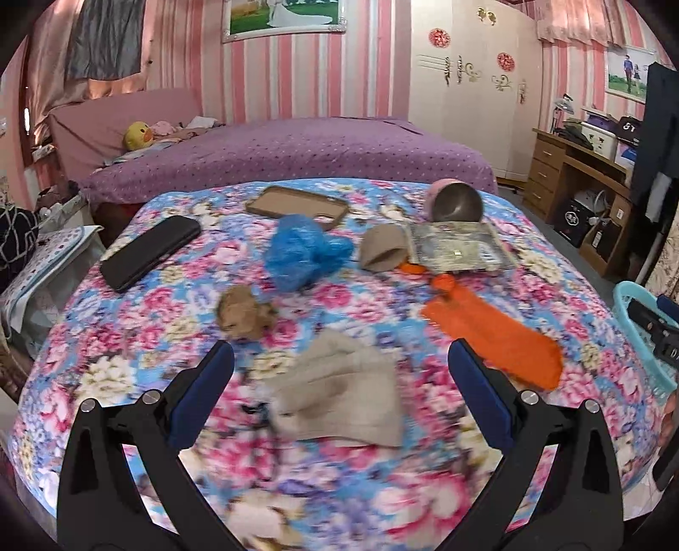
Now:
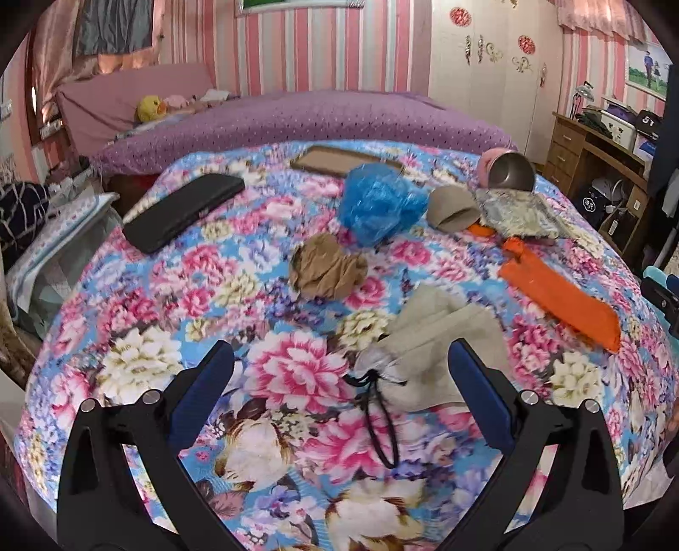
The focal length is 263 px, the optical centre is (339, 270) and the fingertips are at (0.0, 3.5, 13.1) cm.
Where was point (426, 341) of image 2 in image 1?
[309, 381]
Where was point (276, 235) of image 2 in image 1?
[219, 280]
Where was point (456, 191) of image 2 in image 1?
[388, 231]
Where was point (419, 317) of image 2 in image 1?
[310, 359]
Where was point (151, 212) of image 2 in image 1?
[123, 252]
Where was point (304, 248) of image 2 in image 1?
[226, 297]
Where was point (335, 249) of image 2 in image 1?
[245, 299]
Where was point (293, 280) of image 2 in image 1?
[219, 323]
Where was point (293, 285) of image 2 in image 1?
[219, 327]
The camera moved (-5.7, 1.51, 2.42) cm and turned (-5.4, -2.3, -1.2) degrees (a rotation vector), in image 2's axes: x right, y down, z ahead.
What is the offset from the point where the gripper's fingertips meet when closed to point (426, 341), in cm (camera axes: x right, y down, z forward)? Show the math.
Same point in image 1: (309, 381)
Lens distortion: too large to triangulate
Depth by eye ≈ 12.4 cm
Right of the camera ≈ 4.4 cm
Down from the camera ≈ 3.6 cm
Offset = (right, down, depth) − fingertips = (4.4, 3.6, 12.4) − (0.0, 3.5, 13.1) = (4.4, 0.1, -0.7) cm
Between the fingers? maybe
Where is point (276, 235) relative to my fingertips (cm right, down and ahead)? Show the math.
Same point in image 1: (219, 280)
Lens distortion: too large to triangulate
Depth by eye ≈ 23.0 cm
Right of the camera ≈ -5.7 cm
Down from the camera ≈ -3.1 cm
Offset = (right, down, depth) − fingertips = (-5.7, -3.1, 23.0) − (0.0, 3.5, 13.1) = (-5.7, -6.6, 9.9) cm
Between the fingers? no
